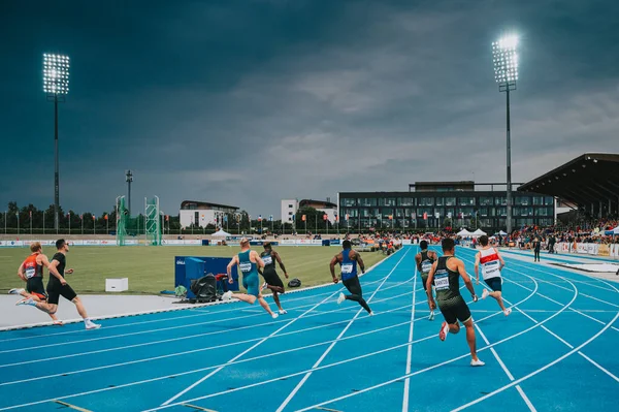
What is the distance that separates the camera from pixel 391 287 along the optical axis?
815 inches

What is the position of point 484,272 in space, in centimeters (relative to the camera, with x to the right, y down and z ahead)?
(406, 153, 1248)

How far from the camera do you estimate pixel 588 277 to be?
24.5 metres

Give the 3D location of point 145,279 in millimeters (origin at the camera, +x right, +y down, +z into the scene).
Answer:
(-7504, 3361, 24641)

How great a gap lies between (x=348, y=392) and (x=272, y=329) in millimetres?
4729

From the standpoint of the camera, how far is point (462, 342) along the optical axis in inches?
400

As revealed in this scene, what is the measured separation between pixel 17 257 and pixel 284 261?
22.7 meters

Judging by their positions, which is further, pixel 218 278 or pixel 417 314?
pixel 218 278

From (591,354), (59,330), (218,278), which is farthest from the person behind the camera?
(218,278)

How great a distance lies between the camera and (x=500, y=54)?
185ft

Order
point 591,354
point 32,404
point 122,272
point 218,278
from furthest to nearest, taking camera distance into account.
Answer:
point 122,272 > point 218,278 > point 591,354 > point 32,404

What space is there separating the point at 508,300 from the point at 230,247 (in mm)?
62783

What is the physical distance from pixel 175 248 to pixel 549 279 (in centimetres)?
5305

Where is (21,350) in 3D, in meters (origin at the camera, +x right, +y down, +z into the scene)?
(-5.16, 2.58, 9.61)

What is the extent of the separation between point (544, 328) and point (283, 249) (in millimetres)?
57348

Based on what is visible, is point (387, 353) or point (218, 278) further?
point (218, 278)

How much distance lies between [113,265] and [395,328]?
1037 inches

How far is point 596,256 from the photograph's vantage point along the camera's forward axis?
4272cm

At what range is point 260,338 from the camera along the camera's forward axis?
10641mm

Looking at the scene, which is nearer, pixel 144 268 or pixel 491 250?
pixel 491 250

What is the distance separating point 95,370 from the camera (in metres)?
8.24

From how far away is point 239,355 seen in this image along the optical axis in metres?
9.15

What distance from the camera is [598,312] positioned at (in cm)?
1397
